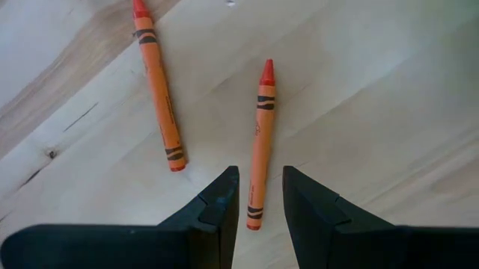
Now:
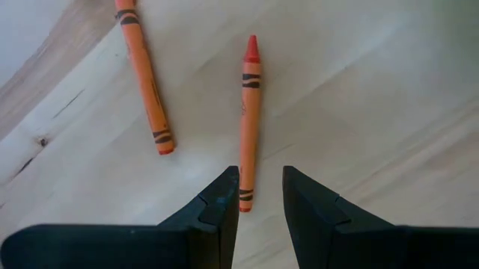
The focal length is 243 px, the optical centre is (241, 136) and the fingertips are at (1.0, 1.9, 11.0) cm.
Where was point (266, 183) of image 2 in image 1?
[276, 202]
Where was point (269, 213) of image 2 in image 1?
[277, 230]
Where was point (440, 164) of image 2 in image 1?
[445, 188]
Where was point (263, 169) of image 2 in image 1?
[273, 188]
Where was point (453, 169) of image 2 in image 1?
[457, 194]
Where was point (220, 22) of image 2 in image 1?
[237, 45]
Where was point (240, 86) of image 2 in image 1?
[255, 107]
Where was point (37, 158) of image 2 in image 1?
[45, 169]
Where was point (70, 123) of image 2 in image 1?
[81, 136]
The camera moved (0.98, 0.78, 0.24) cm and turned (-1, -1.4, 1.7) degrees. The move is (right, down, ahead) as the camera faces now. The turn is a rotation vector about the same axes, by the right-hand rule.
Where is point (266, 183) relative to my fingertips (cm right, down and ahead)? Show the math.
Match in image 1: (276, 202)
Lens distortion: small
With the camera's turn undone = (276, 202) rotated by (1, 1.4, -1.7) degrees = (284, 197)
Parallax in x = 284 - 266 = 18 px
Pixels from centre = 284 - 241 = 43 px
Depth = (focal length · move right - pixels from centre · move ahead) / parallax = (243 · 0.98 - 43 · 0.24) / 18 = (238.14 - 10.32) / 18 = 227.82 / 18 = 12.7 cm
Right of the camera = (x - centre x) · depth / focal length = (266 - 241) · 12.7 / 243 = 1.3 cm
Down from the camera = (y - centre y) · depth / focal length = (183 - 136) · 12.7 / 243 = 2.5 cm
Offset = (right, down, depth) - fingertips = (1.3, 2.5, 12.7) - (1.0, 1.9, 11.0) = (0.3, 0.6, 1.7) cm
Between the fingers? maybe
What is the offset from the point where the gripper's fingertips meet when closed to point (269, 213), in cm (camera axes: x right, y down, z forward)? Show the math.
Match in image 1: (277, 230)
Lens distortion: small
With the camera's turn undone = (277, 230) rotated by (1, 1.4, -1.7) degrees = (286, 224)
Parallax in x = 286 - 269 = 17 px
Pixels from centre = 286 - 241 = 45 px
Depth = (focal length · move right - pixels from centre · move ahead) / parallax = (243 · 0.98 - 45 · 0.24) / 17 = (238.14 - 10.8) / 17 = 227.34 / 17 = 13.4 cm
Right of the camera = (x - centre x) · depth / focal length = (269 - 241) · 13.4 / 243 = 1.5 cm
Down from the camera = (y - centre y) · depth / focal length = (213 - 136) · 13.4 / 243 = 4.2 cm
Offset = (right, down, depth) - fingertips = (1.5, 4.2, 13.4) - (1.0, 1.9, 11.0) = (0.5, 2.3, 2.4) cm
Between the fingers? no
